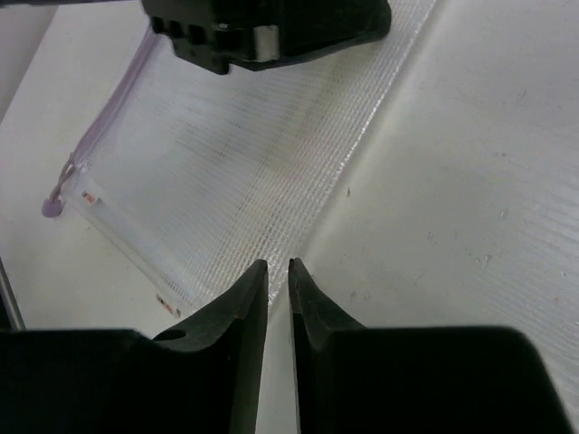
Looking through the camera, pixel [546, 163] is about 13.3 cm away.
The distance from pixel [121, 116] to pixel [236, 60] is 22.8 cm.
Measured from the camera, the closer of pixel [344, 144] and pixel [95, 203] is pixel [344, 144].
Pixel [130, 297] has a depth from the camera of 24.9 cm.
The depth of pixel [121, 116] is 31.2 cm.
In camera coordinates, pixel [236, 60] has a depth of 12.6 cm.
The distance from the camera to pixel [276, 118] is 21.1 cm.
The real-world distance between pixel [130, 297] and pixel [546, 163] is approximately 25.0 cm.
